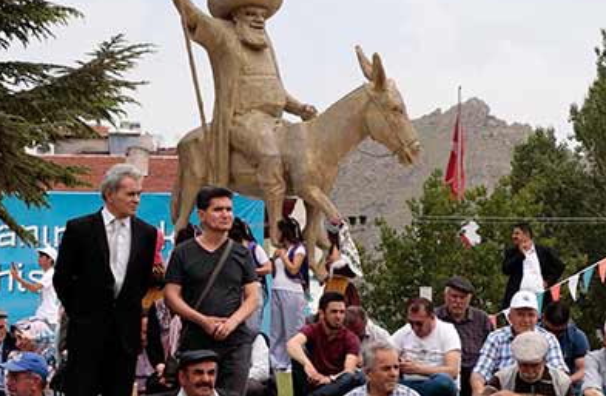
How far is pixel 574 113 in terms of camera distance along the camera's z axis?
175 ft

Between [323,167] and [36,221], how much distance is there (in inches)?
577

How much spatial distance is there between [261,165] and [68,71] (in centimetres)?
1070

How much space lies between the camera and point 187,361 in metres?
10.9

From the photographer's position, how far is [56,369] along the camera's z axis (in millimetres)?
14836

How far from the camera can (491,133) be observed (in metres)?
66.7

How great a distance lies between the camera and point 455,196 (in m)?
49.7

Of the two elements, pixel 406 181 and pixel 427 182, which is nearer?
pixel 427 182

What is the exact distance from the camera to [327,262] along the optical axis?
68.9ft

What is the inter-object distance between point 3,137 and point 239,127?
878 centimetres

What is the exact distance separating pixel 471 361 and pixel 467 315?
451 millimetres

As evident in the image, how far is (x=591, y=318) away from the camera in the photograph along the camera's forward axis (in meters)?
49.2

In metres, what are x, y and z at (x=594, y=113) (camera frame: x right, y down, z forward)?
(7.64, -2.22, 52.58)

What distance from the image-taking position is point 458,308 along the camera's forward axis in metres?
18.0

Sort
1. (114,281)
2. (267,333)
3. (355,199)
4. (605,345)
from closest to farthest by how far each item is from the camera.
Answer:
(114,281)
(605,345)
(267,333)
(355,199)

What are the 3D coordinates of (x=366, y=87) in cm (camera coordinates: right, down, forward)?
(68, -119, 2140)

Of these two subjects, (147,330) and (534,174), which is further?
(534,174)

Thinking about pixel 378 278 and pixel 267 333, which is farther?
pixel 378 278

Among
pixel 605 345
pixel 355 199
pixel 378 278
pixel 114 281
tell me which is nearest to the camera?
pixel 114 281

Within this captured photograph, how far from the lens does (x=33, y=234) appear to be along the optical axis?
100 feet

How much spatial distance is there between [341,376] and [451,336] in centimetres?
110

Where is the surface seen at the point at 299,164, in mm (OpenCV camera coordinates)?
(-33, -360, 21263)

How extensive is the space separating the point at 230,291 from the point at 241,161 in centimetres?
1010
